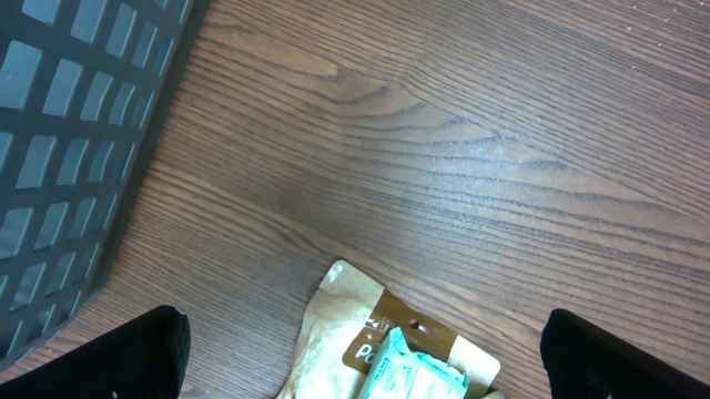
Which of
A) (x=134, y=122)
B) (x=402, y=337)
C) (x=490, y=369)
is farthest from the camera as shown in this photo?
(x=490, y=369)

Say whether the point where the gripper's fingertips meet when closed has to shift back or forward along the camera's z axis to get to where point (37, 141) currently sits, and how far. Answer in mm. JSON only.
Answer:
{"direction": "forward", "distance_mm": 64}

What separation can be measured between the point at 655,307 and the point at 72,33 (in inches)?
16.02

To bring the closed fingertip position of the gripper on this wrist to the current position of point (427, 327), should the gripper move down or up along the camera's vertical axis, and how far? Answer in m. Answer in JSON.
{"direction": "down", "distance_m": 0.065}

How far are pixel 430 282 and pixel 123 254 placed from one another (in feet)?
0.810

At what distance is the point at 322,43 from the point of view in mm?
272

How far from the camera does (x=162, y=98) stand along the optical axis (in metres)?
0.257

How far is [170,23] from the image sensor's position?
0.221m

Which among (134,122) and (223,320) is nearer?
(134,122)

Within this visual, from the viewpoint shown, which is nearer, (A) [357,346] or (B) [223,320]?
(A) [357,346]

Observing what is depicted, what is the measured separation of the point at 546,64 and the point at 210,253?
0.296 meters

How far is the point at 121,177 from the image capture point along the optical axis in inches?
9.43

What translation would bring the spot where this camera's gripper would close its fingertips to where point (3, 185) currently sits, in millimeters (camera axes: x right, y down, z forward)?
(-149, -40, 57)

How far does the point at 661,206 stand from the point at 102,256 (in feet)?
1.386

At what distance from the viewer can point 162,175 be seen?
28.3cm

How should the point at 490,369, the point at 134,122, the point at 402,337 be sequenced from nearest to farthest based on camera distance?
the point at 134,122, the point at 402,337, the point at 490,369

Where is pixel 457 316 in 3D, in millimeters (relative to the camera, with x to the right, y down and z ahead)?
(79, 91, 283)

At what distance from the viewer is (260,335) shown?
28.9 centimetres

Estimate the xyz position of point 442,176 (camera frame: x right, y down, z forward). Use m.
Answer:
(0.065, -0.018, 0.276)

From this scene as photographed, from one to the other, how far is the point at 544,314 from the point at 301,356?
190mm

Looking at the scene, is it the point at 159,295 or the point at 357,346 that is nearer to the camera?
the point at 357,346

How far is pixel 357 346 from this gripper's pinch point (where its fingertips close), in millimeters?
186

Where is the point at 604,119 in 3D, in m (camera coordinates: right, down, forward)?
(0.186, -0.061, 0.269)

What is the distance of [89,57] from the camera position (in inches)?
6.65

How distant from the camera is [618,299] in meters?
0.278

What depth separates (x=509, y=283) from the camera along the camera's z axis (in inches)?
11.01

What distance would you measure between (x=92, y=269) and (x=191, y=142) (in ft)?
0.374
